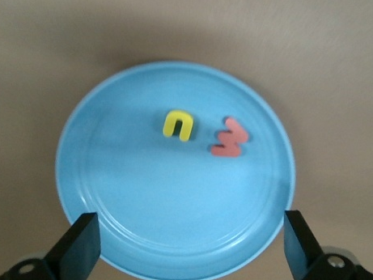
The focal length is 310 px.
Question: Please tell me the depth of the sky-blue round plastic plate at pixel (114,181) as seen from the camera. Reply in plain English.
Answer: The distance between the lens and the sky-blue round plastic plate at pixel (114,181) is 27.9 cm.

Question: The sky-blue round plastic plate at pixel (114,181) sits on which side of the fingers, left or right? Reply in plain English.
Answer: With the gripper as reference, the sky-blue round plastic plate at pixel (114,181) sits to the left.

